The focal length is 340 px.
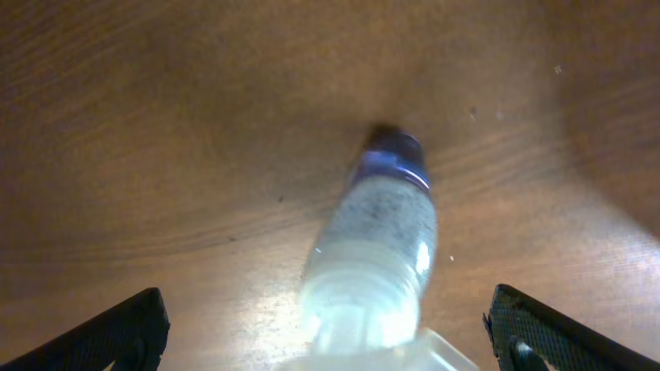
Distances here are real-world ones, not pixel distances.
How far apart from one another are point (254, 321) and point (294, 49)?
0.742ft

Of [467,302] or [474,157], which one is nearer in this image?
[474,157]

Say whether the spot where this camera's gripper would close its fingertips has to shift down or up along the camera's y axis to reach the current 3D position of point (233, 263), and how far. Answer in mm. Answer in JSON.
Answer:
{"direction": "down", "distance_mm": 31}

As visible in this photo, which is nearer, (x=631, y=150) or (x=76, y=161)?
(x=631, y=150)

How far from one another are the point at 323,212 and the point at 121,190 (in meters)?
0.176

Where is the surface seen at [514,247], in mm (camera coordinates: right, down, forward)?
(121, 41, 220)

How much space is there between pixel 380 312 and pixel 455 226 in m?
0.139

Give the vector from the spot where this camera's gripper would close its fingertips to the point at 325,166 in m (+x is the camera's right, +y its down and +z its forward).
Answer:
(-0.003, -0.047, 0.136)

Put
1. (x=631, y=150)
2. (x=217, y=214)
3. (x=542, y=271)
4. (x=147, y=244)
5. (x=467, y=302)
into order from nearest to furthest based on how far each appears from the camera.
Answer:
(x=631, y=150)
(x=542, y=271)
(x=467, y=302)
(x=217, y=214)
(x=147, y=244)

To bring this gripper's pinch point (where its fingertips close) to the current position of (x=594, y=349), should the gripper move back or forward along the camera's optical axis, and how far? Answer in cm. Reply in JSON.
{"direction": "back", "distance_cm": 3.5}

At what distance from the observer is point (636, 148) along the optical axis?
18.5 centimetres

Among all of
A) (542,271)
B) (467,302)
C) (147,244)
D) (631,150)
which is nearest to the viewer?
(631,150)

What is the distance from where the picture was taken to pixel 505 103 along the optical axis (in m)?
0.193

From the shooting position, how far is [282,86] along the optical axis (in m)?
0.220

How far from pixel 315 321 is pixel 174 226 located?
21.3 centimetres

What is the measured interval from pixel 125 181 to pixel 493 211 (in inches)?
11.14

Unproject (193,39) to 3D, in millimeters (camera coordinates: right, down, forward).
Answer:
(-92, -98, 223)

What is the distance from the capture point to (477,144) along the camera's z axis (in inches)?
8.02

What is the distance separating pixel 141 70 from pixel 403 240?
0.226m

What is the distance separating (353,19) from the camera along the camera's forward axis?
7.73 inches

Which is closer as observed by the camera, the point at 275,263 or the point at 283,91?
the point at 283,91

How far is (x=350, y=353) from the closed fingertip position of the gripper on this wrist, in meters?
0.017

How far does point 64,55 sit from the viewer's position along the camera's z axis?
0.821 feet

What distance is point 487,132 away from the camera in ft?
0.656

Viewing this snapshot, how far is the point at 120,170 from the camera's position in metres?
0.273

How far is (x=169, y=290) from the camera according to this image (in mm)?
306

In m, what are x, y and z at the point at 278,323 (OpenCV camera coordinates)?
(-0.045, 0.119, 0.289)
